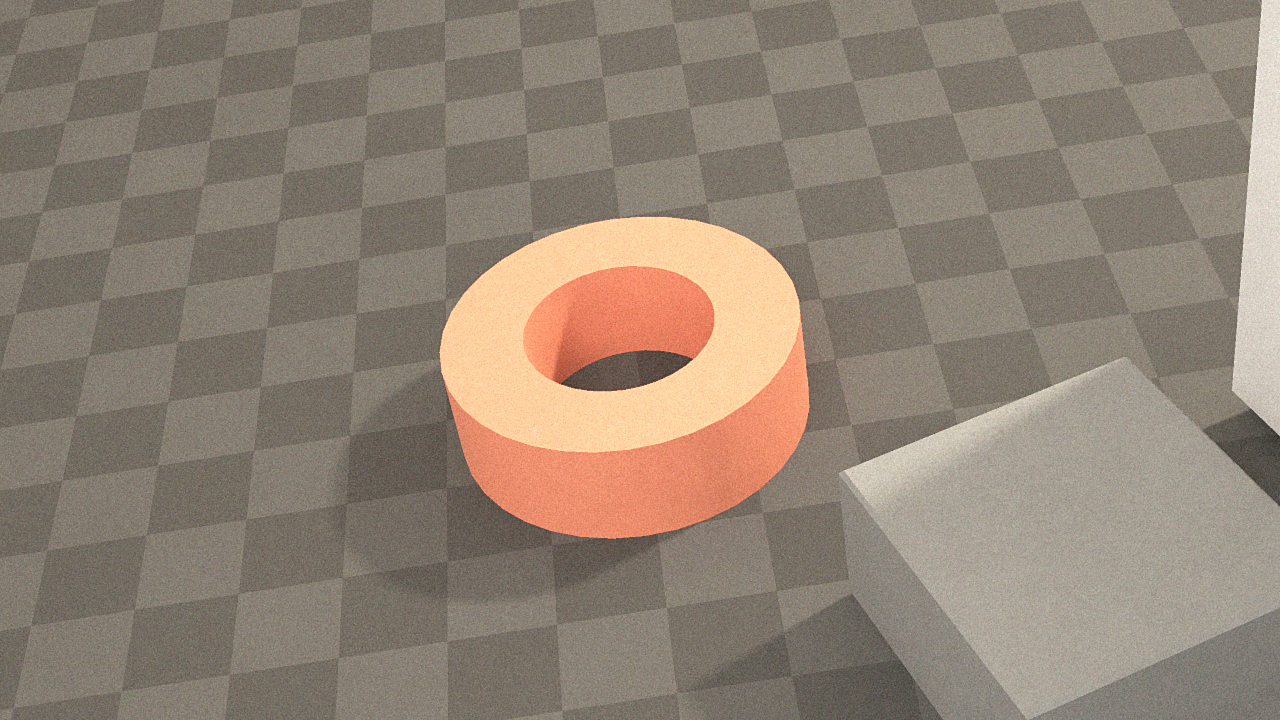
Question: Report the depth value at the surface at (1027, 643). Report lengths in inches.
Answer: roughly 9.9in

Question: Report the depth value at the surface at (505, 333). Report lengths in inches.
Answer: roughly 12.8in

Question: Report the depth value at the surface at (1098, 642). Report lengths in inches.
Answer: roughly 9.8in

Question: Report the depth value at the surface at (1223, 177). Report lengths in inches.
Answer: roughly 14.2in

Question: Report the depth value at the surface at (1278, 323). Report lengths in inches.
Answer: roughly 11.5in

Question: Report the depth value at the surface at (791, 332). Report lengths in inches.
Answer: roughly 12.4in

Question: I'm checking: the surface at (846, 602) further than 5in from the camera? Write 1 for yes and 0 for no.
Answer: 1

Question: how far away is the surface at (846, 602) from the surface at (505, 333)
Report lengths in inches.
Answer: roughly 2.9in

